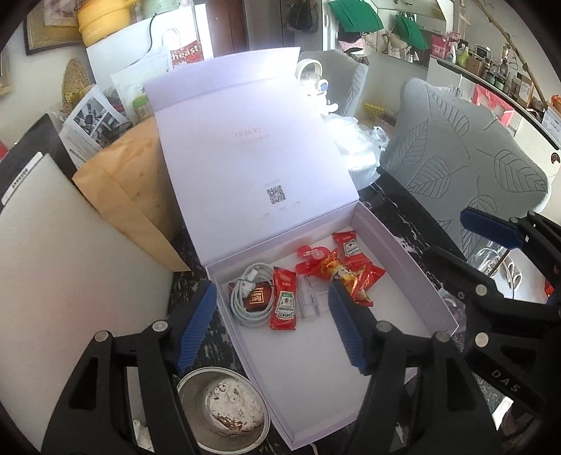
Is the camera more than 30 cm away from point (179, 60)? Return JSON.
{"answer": true}
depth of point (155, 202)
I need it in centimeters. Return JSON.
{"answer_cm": 26.3}
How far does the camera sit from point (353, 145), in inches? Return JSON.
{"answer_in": 11.8}
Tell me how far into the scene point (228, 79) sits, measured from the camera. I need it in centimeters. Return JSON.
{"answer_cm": 25.2}
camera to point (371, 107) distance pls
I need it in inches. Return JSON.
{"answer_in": 74.5}
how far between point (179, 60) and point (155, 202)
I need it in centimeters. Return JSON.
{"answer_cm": 73.1}
